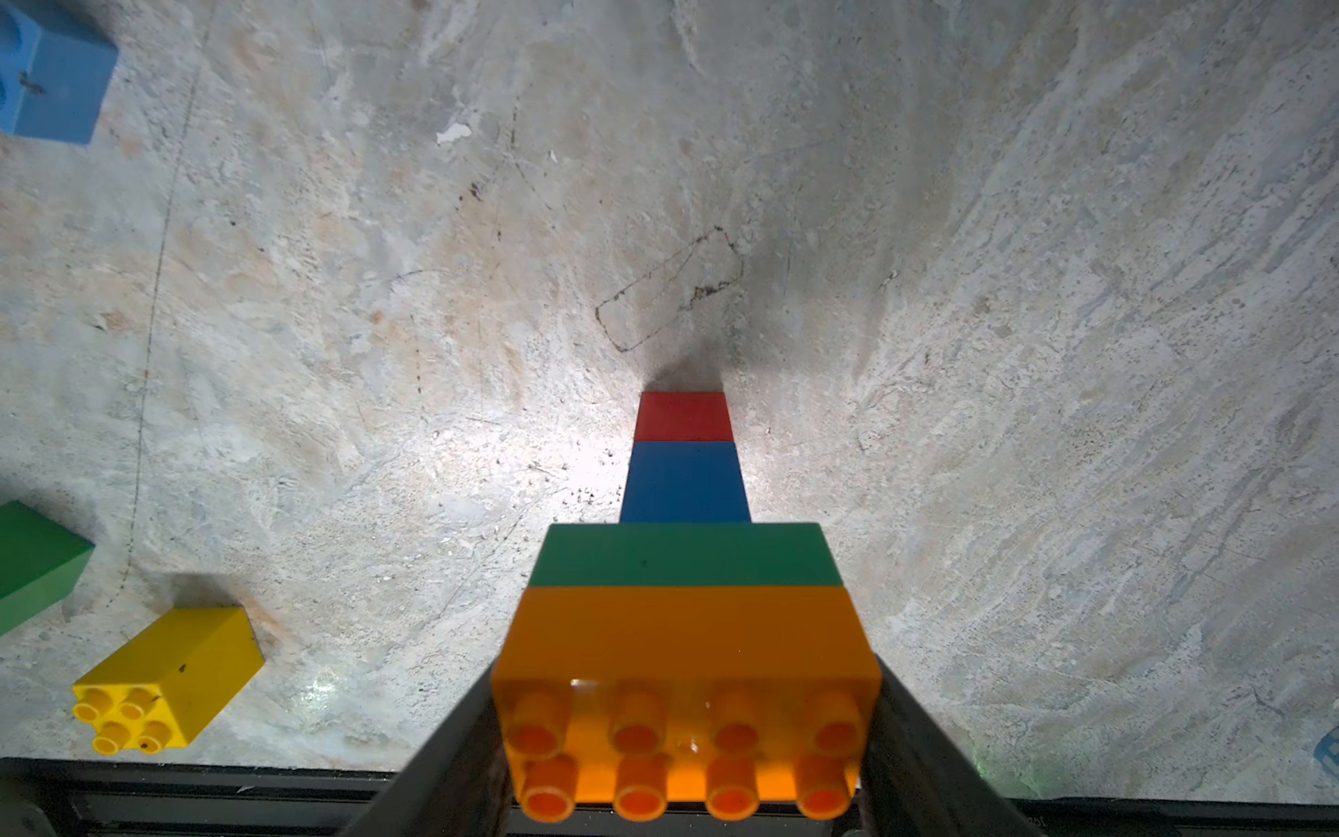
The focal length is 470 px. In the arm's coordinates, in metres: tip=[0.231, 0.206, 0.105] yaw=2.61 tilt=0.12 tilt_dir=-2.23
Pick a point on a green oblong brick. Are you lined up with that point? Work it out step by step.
Green oblong brick: pixel (588, 553)
Spot straight below the gripper: (684, 681)
Error right in the image ≈ -0.021 m
Error up in the image ≈ 0.019 m
Image right, in the arm's axes = (cos(yaw), sin(yaw)) = (cos(2.61), sin(2.61)) = (-0.862, 0.507)
Image up, in the arm's axes = (-sin(yaw), cos(yaw)) = (-0.507, -0.862)
Move = error right × image right + error up × image up = -0.021 × (-0.862, 0.507) + 0.019 × (-0.507, -0.862) = (0.008, -0.027) m
Goal = tip + move = (0.231, 0.206) + (0.008, -0.027) = (0.239, 0.179) m
Length of the move = √(0.008² + (-0.027)²) = 0.028 m
Lined up (within 0.02 m)? 0.028 ≥ 0.02, so no
